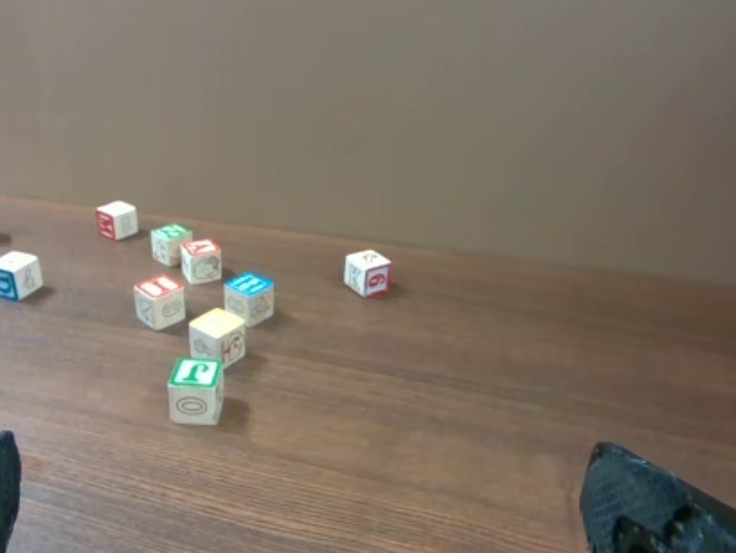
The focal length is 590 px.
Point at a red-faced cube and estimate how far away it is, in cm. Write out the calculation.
Location: (366, 265)
Opposite edges: (367, 251), (367, 296)
Span in pixels = 296 - 251 = 45 px
Physical span ~ 4.0 cm
Depth = focal length * physical span / span in pixels = 590 * 4.0 / 45 = 52.4 cm
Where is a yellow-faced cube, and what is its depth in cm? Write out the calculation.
Location: (218, 328)
Opposite edges: (189, 337), (243, 337)
Span in pixels = 243 - 189 = 54 px
Physical span ~ 3.8 cm
Depth = focal length * physical span / span in pixels = 590 * 3.8 / 54 = 41.5 cm
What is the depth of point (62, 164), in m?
0.693
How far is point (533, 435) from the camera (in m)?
0.368
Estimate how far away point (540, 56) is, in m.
0.523
